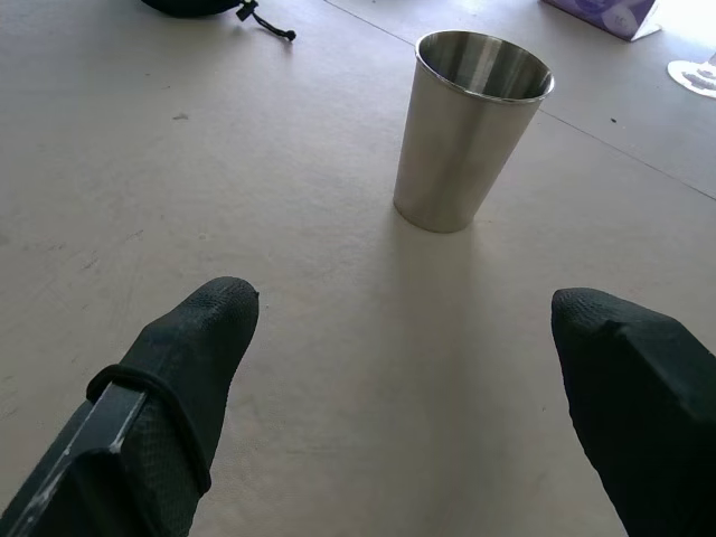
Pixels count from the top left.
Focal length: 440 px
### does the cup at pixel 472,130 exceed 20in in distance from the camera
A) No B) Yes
A

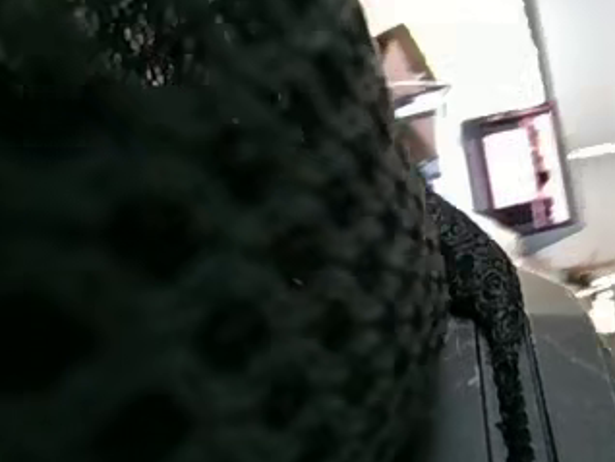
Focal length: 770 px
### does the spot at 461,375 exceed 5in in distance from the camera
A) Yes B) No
B

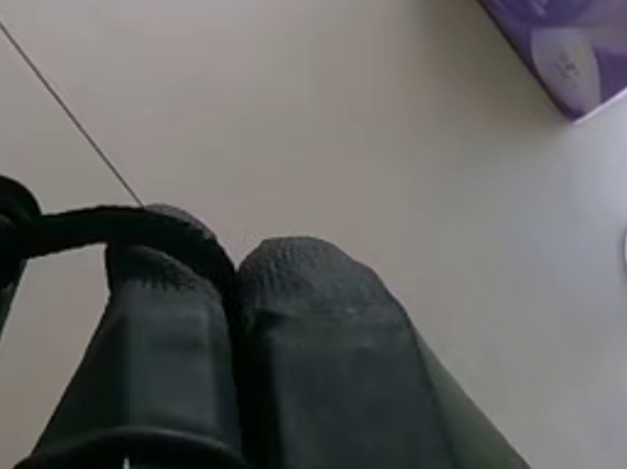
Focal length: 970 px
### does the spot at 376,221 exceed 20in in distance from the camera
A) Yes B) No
B

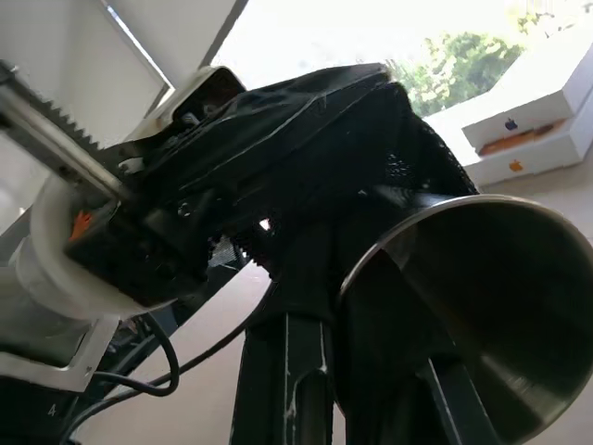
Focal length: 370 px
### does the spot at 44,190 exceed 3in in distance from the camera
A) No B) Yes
B

